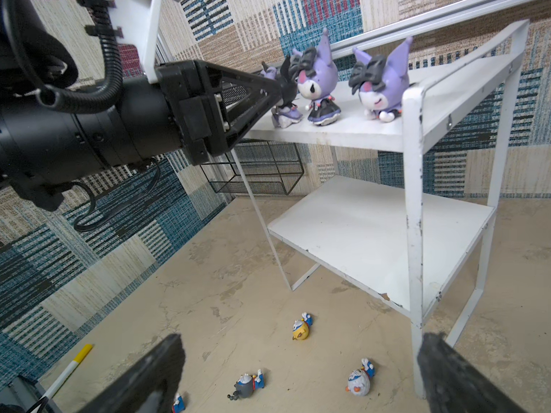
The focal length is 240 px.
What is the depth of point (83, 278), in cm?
65.2
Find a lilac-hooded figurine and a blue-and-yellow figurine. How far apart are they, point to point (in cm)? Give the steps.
Lilac-hooded figurine: pixel (379, 78), depth ≈ 16.1 cm
Blue-and-yellow figurine: pixel (300, 330), depth ≈ 41.9 cm
Difference in the image plane ≈ 27.8 cm
Depth difference = 41.9 - 16.1 = 25.8 cm
Distance = √(difference in the image plane² + depth difference²) = √(27.8² + 25.8²) = 37.9 cm
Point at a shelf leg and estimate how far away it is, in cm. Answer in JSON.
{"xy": [249, 192], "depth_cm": 40.2}
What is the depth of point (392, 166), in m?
0.69
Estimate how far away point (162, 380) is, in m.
0.08
